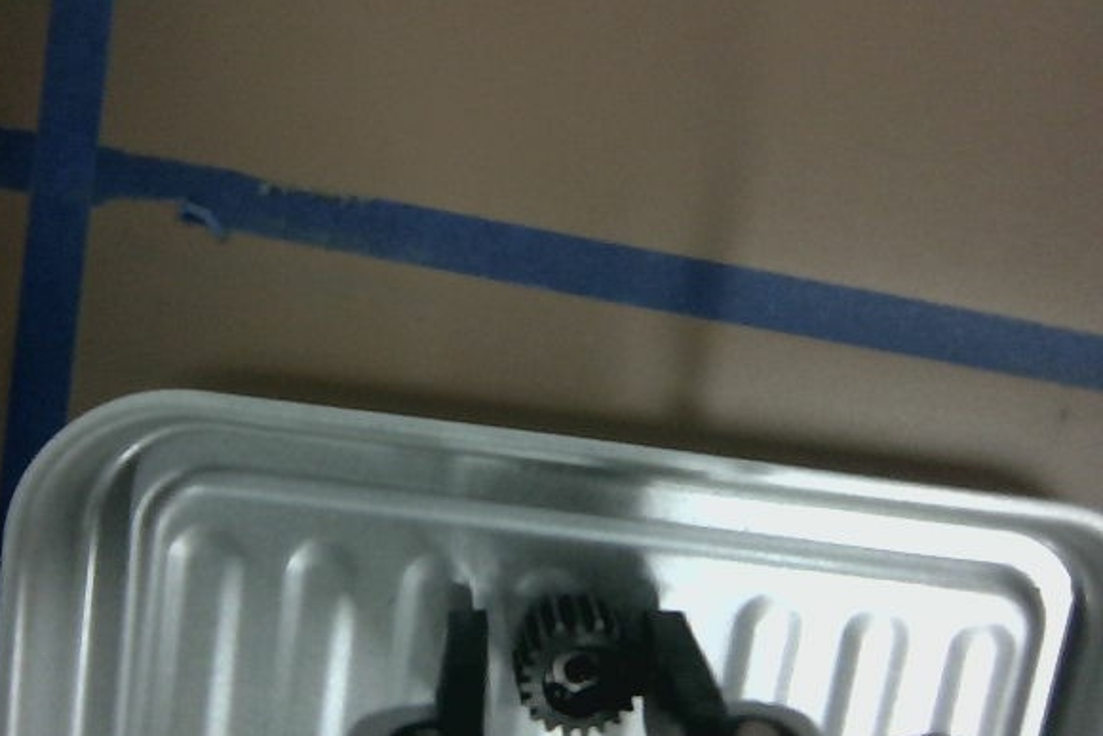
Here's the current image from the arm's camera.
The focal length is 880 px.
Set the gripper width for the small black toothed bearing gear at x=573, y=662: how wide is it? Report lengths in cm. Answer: approximately 1.9 cm
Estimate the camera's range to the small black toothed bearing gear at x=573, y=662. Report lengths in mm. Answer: approximately 148 mm
